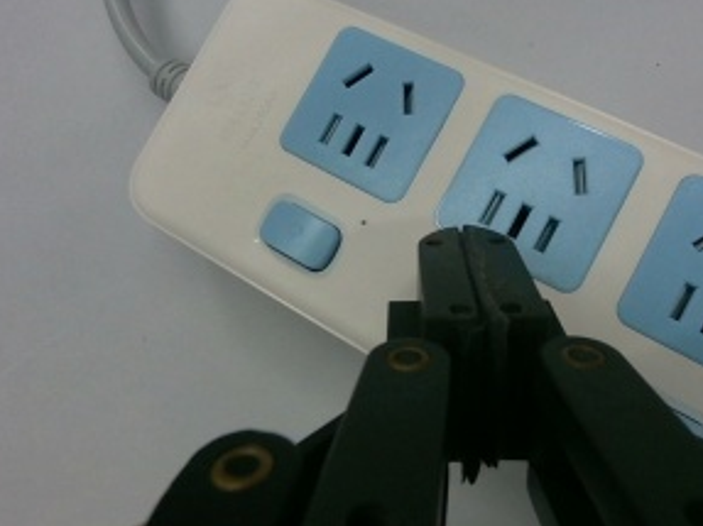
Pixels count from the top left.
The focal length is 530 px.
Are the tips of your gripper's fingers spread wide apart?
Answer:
No, they're close together.
What's the minimum gripper opening that fits around the blue switch at (304, 236)?
Answer:
1.1 centimeters
Along the viewing direction, how far away is the blue switch at (304, 236)?
Answer:
11.9 centimeters
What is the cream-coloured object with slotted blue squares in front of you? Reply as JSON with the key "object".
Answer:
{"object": "power strip"}
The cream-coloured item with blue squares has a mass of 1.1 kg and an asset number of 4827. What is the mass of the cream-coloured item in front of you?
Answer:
The cream-coloured item has a mass of 1.1 kg.
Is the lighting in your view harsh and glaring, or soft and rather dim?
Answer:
The lighting is soft and rather dim.
